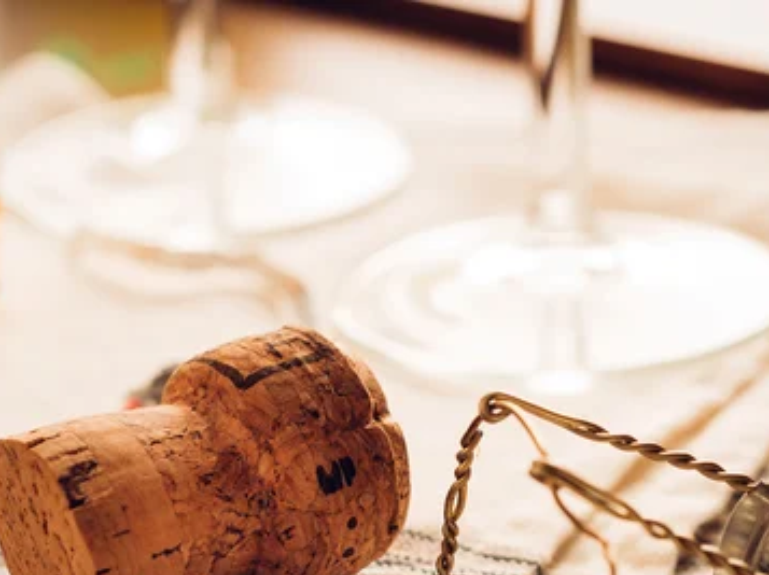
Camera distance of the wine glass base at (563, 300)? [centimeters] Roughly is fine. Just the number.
37
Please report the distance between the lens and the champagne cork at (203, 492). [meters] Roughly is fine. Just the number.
0.27
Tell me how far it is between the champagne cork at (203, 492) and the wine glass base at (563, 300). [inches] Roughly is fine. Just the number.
4
